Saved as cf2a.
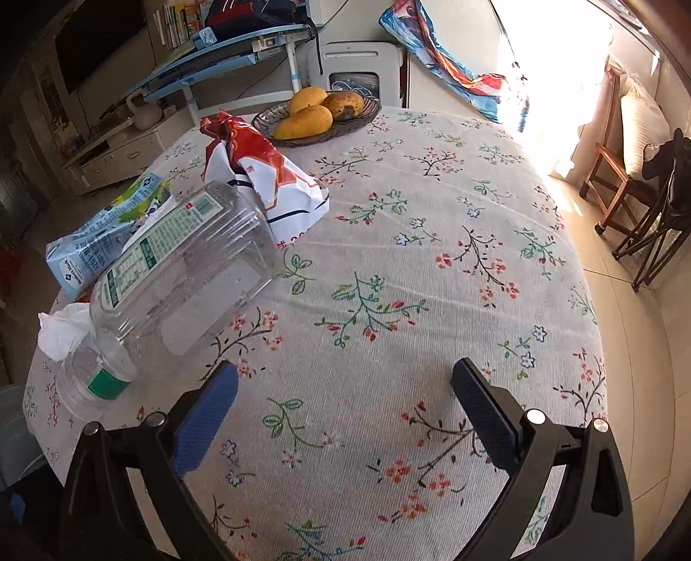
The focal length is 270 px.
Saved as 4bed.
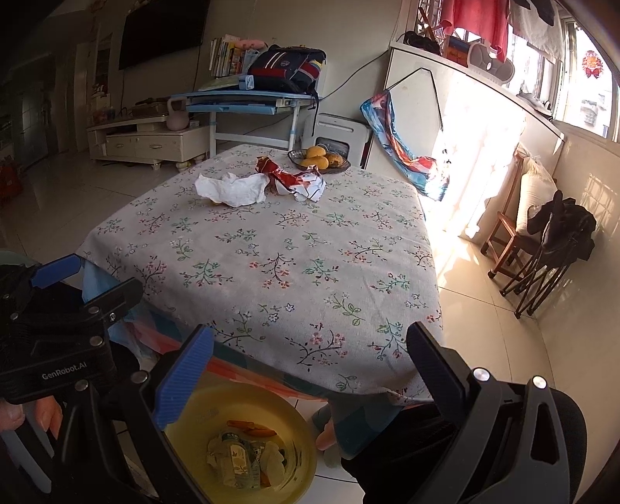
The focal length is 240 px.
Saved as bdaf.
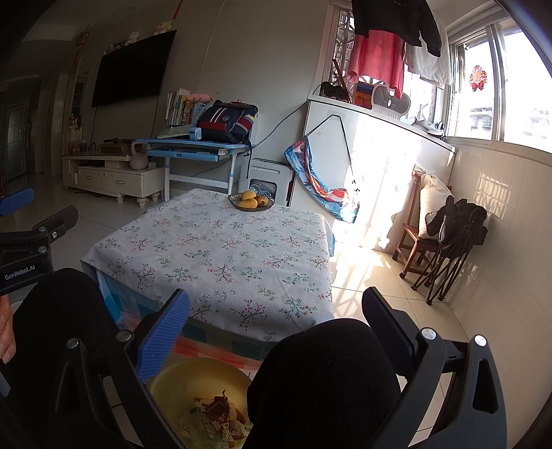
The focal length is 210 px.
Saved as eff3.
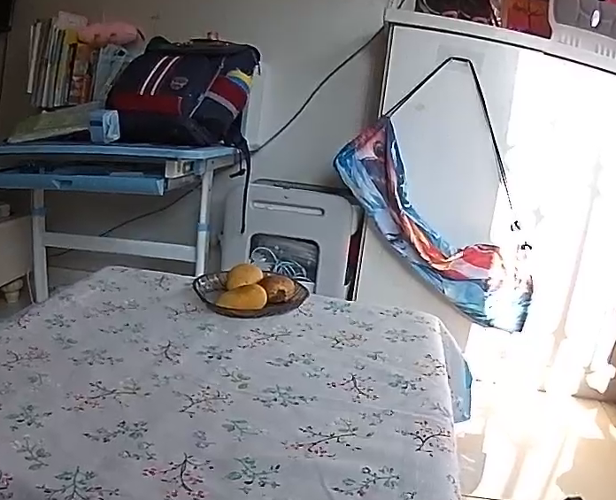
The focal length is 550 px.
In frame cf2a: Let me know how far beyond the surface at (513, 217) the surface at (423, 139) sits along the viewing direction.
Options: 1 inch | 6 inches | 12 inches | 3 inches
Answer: 3 inches
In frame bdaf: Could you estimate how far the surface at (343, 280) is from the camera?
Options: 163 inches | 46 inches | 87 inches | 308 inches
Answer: 46 inches
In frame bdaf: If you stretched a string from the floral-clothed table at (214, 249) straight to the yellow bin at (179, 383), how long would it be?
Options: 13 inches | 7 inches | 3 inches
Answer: 13 inches
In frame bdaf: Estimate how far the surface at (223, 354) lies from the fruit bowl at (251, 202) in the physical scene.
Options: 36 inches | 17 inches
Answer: 17 inches
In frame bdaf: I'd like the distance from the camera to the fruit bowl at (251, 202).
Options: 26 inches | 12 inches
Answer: 26 inches
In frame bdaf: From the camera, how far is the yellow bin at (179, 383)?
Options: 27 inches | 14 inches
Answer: 14 inches
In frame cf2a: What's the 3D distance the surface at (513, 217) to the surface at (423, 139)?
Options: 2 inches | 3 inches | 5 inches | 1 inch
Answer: 5 inches
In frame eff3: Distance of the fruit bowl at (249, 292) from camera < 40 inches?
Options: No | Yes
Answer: Yes
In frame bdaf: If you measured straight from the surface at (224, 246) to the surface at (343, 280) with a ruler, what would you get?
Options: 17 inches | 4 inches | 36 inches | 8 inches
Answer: 36 inches
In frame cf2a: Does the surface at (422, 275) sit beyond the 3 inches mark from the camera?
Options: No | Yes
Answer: Yes
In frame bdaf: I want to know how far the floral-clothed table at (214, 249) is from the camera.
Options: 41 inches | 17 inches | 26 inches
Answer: 17 inches
